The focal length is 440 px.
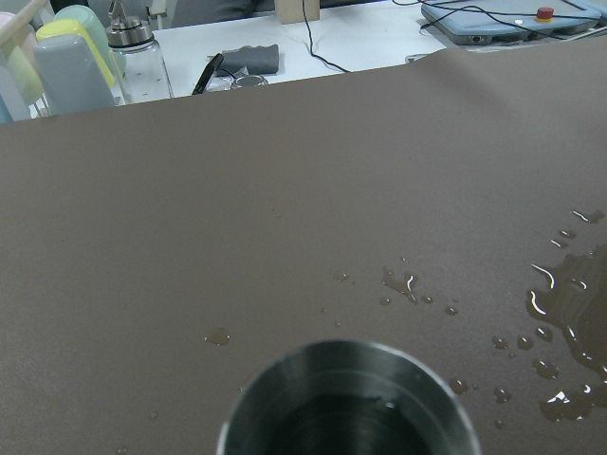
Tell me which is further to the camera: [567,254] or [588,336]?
[567,254]

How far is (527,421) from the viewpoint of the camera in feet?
0.639

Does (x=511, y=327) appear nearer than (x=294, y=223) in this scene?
Yes

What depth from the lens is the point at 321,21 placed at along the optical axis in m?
1.026

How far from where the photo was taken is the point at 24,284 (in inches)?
10.93

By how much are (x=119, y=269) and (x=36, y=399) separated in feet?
0.294

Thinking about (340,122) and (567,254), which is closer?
(567,254)

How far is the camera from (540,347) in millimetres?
222

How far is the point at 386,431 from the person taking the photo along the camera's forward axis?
19.3 cm

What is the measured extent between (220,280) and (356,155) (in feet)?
0.546

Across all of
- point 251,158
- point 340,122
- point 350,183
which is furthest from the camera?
point 340,122

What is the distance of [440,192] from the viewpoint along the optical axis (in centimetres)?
32.5

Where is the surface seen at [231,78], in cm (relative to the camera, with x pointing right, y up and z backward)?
(-12.5, 26.3, -76.3)

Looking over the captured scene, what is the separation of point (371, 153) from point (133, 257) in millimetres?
205

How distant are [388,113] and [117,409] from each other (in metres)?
0.339

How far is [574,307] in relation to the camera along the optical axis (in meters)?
0.240

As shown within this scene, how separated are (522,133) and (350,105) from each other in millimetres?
160

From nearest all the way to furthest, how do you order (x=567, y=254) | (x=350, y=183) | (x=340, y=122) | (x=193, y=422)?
(x=193, y=422) < (x=567, y=254) < (x=350, y=183) < (x=340, y=122)

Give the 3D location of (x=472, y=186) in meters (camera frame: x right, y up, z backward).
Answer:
(0.126, 0.033, -0.329)

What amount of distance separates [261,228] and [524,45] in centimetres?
76.1

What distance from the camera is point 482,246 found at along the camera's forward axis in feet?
0.918

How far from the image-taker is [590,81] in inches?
17.87

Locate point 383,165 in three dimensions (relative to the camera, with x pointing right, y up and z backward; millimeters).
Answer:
(64, 52, -357)
